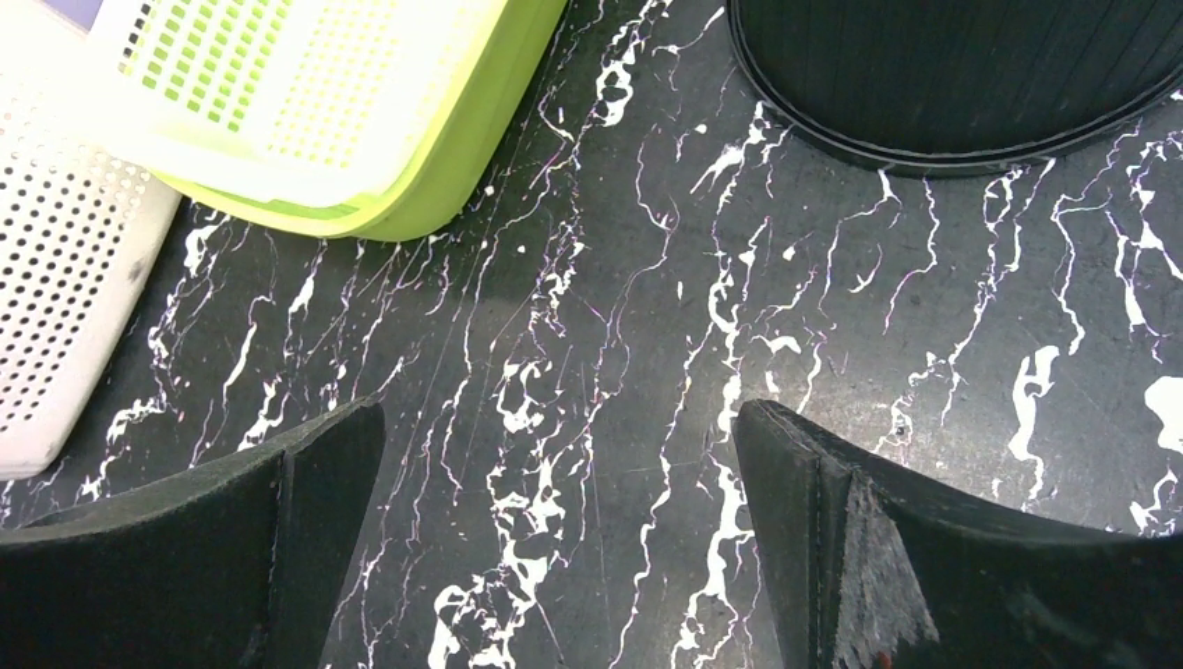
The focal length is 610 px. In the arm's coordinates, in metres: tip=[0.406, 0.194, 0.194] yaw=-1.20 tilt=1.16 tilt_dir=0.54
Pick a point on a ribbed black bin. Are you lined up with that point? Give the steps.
Ribbed black bin: at (929, 87)
Going straight down, the gripper lands at: (696, 454)
Offset right in the image ≈ 0.118 m
Offset up in the image ≈ 0.141 m
Image right, in the arm's axes = (cos(yaw), sin(yaw)) = (cos(-1.20), sin(-1.20)) = (0.362, -0.932)
Image up, in the arm's axes = (-sin(yaw), cos(yaw)) = (0.932, 0.362)
Move = offset right × image right + offset up × image up = 0.118 × (0.362, -0.932) + 0.141 × (0.932, 0.362) = (0.174, -0.059) m
Target = tip + move = (0.406, 0.194) + (0.174, -0.059) = (0.580, 0.135) m
Distance to move = √(0.174² + (-0.059)²) = 0.184 m
Lined up (within 0.02 m)? 0.184 ≥ 0.02, so no
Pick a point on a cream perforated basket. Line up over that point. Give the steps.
Cream perforated basket: at (88, 209)
Going straight down, the gripper lands at: (696, 454)
Offset right in the image ≈ -0.397 m
Offset up in the image ≈ 0.176 m
Image right, in the arm's axes = (cos(yaw), sin(yaw)) = (cos(-1.20), sin(-1.20)) = (0.362, -0.932)
Image up, in the arm's axes = (-sin(yaw), cos(yaw)) = (0.932, 0.362)
Move = offset right × image right + offset up × image up = -0.397 × (0.362, -0.932) + 0.176 × (0.932, 0.362) = (0.020, 0.434) m
Target = tip + move = (0.406, 0.194) + (0.020, 0.434) = (0.426, 0.628) m
Distance to move = √(0.020² + 0.434²) = 0.434 m
Already lined up (within 0.02 m)? 0.434 ≥ 0.02, so no
